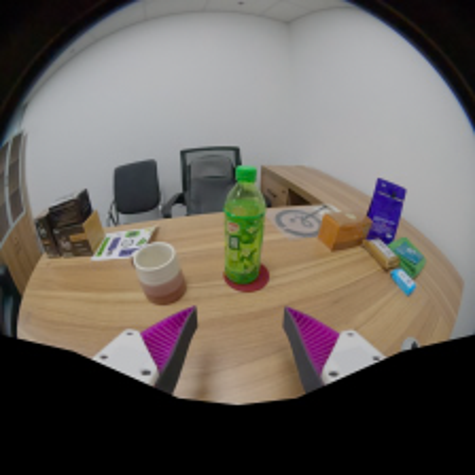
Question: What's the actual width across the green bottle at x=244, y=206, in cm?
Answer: 5.4 cm

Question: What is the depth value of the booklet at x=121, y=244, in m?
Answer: 0.430 m

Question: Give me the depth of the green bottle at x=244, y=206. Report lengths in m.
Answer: 0.258 m

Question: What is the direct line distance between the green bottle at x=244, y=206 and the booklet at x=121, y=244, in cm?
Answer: 37.3 cm

